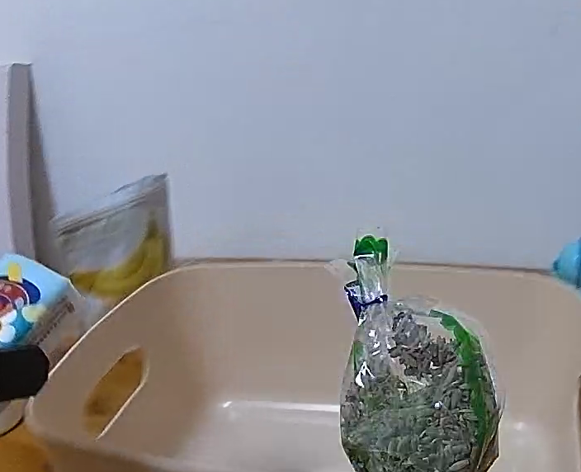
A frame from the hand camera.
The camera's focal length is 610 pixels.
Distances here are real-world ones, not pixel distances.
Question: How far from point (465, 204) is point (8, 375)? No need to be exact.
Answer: 0.57 metres

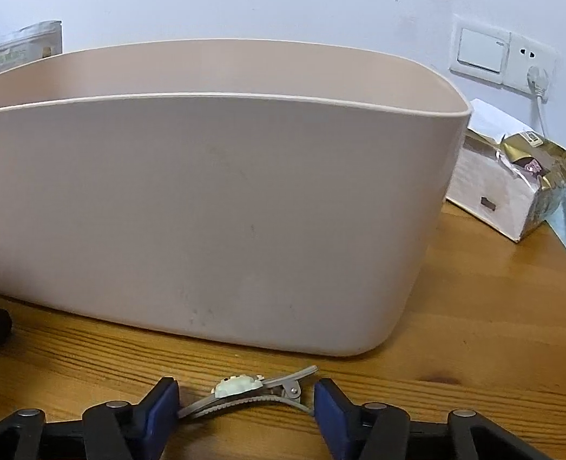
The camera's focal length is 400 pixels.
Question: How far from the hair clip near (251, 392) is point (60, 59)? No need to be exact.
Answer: 0.31 metres

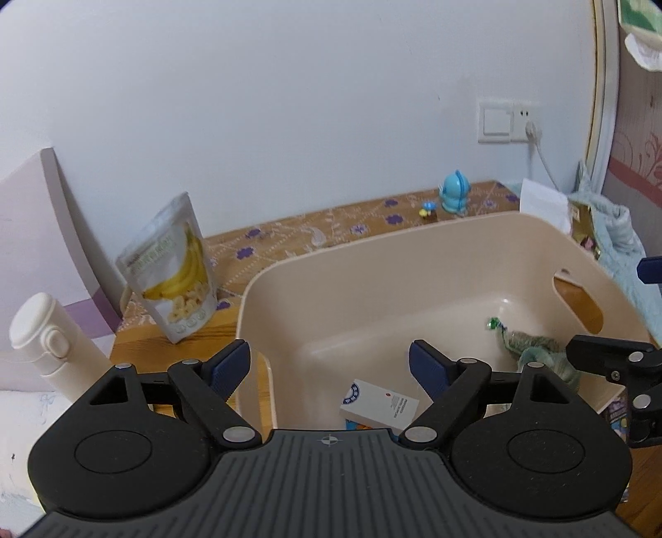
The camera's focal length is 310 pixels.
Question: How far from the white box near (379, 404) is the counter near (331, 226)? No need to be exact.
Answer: 0.34 metres

